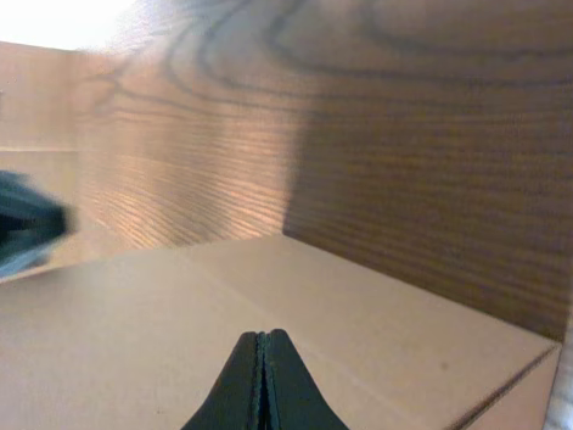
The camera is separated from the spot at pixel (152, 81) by 468 millimeters.
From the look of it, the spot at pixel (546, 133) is 167 millimeters from the camera.
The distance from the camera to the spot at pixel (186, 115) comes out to 411 millimeters.
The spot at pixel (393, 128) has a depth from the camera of 222 millimeters.
